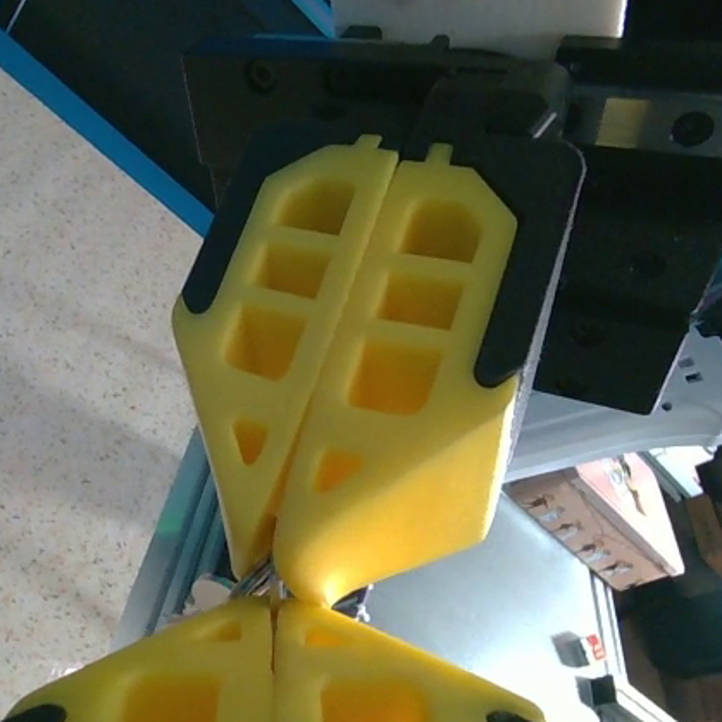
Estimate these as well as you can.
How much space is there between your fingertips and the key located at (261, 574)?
1.2cm
